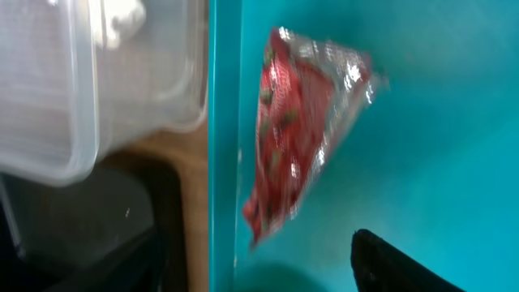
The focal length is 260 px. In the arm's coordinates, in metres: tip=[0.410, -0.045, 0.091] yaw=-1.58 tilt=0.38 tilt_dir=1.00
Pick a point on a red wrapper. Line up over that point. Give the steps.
Red wrapper: at (304, 122)
Where the gripper would land: (295, 175)
Error right in the image ~ 0.004 m
Error up in the image ~ 0.033 m
Image right, in the arm's axes = (cos(yaw), sin(yaw)) = (cos(-1.58), sin(-1.58)) = (-0.009, -1.000)
Image up, in the arm's axes = (-sin(yaw), cos(yaw)) = (1.000, -0.009)
Move = error right * image right + error up * image up = 0.004 * (-0.009, -1.000) + 0.033 * (1.000, -0.009) = (0.033, -0.004) m
New position = tip + move = (0.410, -0.045) + (0.033, -0.004) = (0.443, -0.049) m
Length of the move = sqrt(0.033**2 + (-0.004)**2) = 0.033 m
Already lined up (within 0.02 m)? 0.033 >= 0.02, so no
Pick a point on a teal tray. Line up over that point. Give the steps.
Teal tray: at (439, 96)
Where the gripper would land: (295, 175)
Error right in the image ~ 0.073 m
Error up in the image ~ 0.049 m
Image right, in the arm's axes = (cos(yaw), sin(yaw)) = (cos(-1.58), sin(-1.58)) = (-0.009, -1.000)
Image up, in the arm's axes = (-sin(yaw), cos(yaw)) = (1.000, -0.009)
Move = error right * image right + error up * image up = 0.073 * (-0.009, -1.000) + 0.049 * (1.000, -0.009) = (0.048, -0.073) m
New position = tip + move = (0.410, -0.045) + (0.048, -0.073) = (0.458, -0.118) m
Length of the move = sqrt(0.048**2 + (-0.073)**2) = 0.087 m
Already lined up (within 0.02 m)? 0.087 >= 0.02, so no
